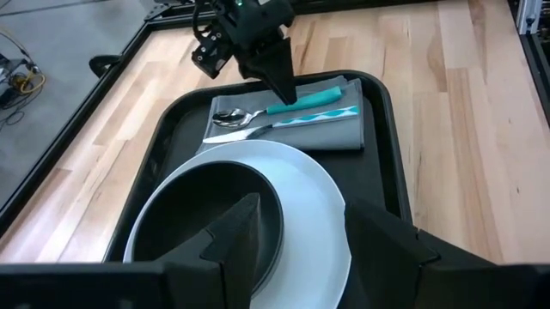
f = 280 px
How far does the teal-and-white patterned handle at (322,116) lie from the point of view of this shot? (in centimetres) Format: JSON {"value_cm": 38.2}
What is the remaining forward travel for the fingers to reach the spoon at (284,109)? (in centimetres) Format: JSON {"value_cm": 31.3}
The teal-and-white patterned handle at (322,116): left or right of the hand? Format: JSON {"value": "right"}
